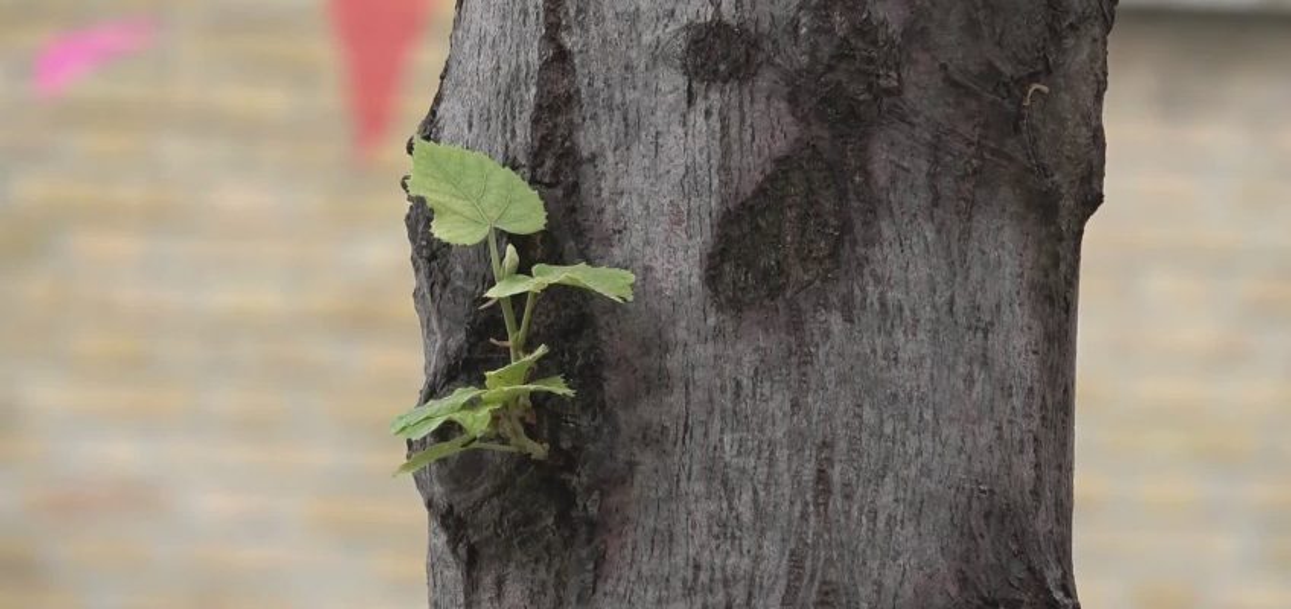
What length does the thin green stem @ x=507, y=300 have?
60 millimeters
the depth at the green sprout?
1109 millimeters
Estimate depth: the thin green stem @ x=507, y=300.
1093 millimeters
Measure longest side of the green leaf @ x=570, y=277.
66 millimeters
